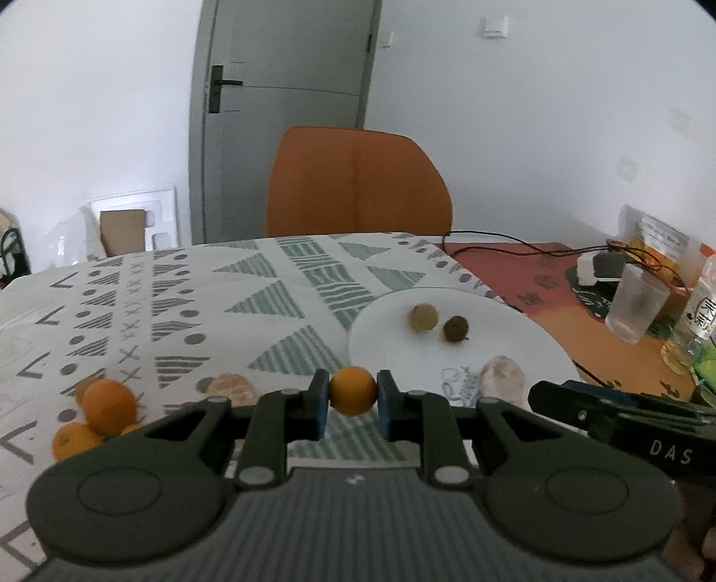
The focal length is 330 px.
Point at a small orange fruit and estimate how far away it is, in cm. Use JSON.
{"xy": [353, 391], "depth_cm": 13.0}
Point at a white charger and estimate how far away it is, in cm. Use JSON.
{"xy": [586, 268], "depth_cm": 50.3}
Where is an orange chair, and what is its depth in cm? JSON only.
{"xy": [355, 188], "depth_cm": 76.8}
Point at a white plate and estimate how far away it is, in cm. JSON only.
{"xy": [402, 353], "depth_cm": 28.2}
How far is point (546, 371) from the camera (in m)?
0.26
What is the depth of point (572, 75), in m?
0.59
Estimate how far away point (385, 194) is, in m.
0.79
